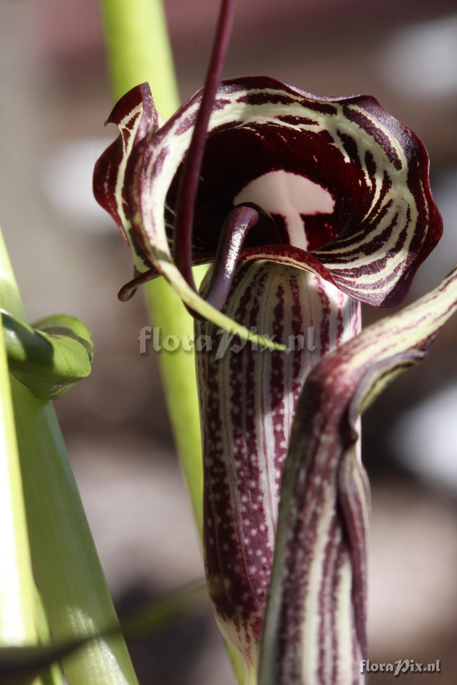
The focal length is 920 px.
### Estimate the actual length of the maroon striped tube at (256, 429). Answer in a sentence.
The length of the maroon striped tube at (256, 429) is about 6.5 centimeters.

### What's the camera depth reading for the maroon striped tube at (256, 429)? Answer in a sentence.
The scene depth at the maroon striped tube at (256, 429) is 14.4 centimeters.

